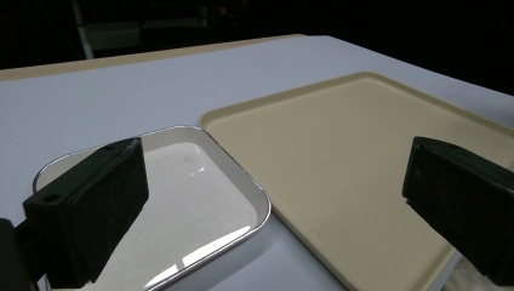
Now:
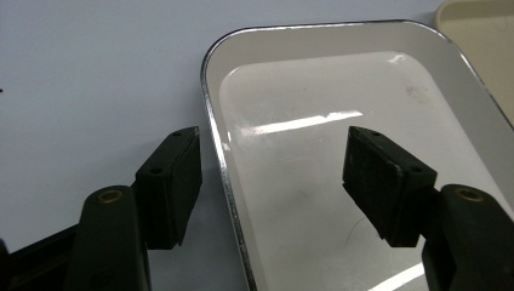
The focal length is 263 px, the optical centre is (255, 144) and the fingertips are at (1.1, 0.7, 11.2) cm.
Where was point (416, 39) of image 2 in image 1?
[186, 133]
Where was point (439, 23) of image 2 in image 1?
[200, 123]
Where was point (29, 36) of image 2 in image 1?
out of view
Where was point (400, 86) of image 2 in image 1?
[180, 158]
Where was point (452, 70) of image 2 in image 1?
[206, 143]
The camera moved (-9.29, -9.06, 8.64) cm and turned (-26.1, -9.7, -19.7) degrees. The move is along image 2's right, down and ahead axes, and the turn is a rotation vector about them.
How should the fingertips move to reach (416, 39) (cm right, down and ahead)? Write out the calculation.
Same point in image 1: (186, 133)
Lens distortion: small
Corrected for the turn = (186, 133) rotated by (26.1, 9.7, 19.7) degrees = (256, -13)
Shift in x = 256 − 416 = -160 px
Pixels from centre = 256 − 255 = 1 px
Depth = (focal length × move right − pixels from centre × move ahead) / shift = (263 × (-9.29) − 1 × 8.64) / (-160) = (-2443.27 − 8.64) / (-160) = -2451.91 / (-160) = 15.3 cm
Right of the camera = (x − centre x) × depth / focal length = (416 − 255) × 15.3 / 263 = 9.4 cm
Down from the camera = (y − centre y) × depth / focal length = (39 − 144) × 15.3 / 263 = -6.1 cm
Offset = (right, down, depth) − fingertips = (9.4, -6.1, 15.3) − (1.1, 0.7, 11.2) = (8.3, -6.8, 4.1) cm
If I closed now, would that point be between the fingertips? no
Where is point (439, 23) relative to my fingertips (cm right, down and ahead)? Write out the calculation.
Same point in image 1: (200, 123)
Lens distortion: small
Corrected for the turn = (200, 123) rotated by (26.1, 9.7, 19.7) degrees = (274, -21)
Shift in x = 274 − 439 = -165 px
Pixels from centre = 274 − 255 = 19 px
Depth = (focal length × move right − pixels from centre × move ahead) / shift = (263 × (-9.29) − 19 × 8.64) / (-165) = (-2443.27 − 164.16) / (-165) = -2607.43 / (-165) = 15.8 cm
Right of the camera ≈ 11.2 cm
Down from the camera ≈ -7.4 cm
Offset = (right, down, depth) − fingertips = (11.2, -7.4, 15.8) − (1.1, 0.7, 11.2) = (10.1, -8.1, 4.6) cm
If I closed now, would that point be between the fingertips? no
